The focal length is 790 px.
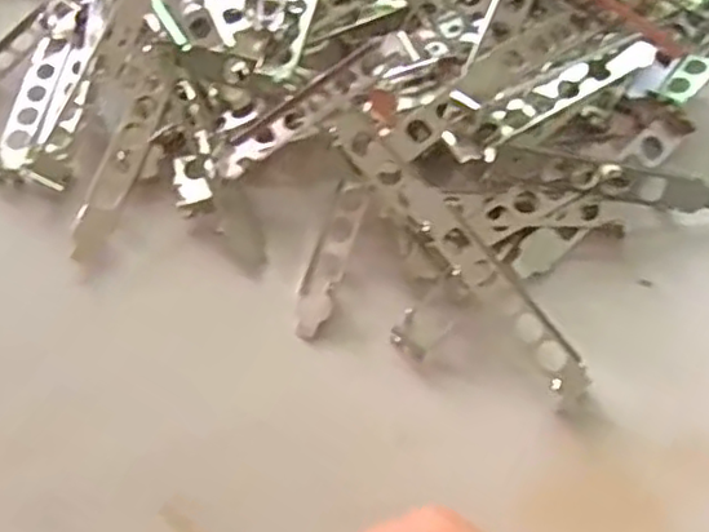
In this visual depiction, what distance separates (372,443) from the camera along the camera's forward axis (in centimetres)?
37.6

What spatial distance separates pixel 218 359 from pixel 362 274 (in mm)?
79

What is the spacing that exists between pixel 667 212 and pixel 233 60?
0.232 m

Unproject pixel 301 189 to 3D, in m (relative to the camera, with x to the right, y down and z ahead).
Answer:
(-0.027, -0.040, 0.399)

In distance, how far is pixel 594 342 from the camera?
37.9 centimetres

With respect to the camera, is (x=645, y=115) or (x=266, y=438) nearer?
(x=266, y=438)

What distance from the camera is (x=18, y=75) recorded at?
0.425m

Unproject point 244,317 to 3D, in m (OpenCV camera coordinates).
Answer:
(-0.053, 0.023, 0.386)

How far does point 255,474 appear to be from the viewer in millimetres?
372

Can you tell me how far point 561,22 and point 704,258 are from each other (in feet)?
0.445

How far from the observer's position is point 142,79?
1.338 ft

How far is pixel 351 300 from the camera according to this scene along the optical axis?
1.253 ft

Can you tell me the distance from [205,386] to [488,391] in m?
0.131

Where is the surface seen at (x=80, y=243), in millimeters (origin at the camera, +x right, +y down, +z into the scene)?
(-136, -12, 390)

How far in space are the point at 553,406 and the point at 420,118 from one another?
14.8 centimetres

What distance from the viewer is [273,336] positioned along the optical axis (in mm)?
380

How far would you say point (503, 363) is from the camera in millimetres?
369

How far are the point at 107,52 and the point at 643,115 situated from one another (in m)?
0.284

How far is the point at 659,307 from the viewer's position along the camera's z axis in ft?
1.267
